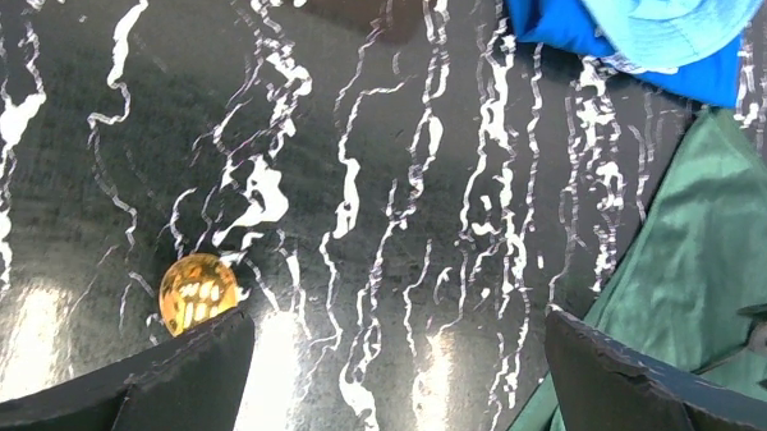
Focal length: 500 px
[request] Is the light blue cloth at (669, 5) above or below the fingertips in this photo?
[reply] above
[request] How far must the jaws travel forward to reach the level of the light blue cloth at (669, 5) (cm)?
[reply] approximately 37.3 centimetres
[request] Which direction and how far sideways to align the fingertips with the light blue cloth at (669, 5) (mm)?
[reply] 231 millimetres right
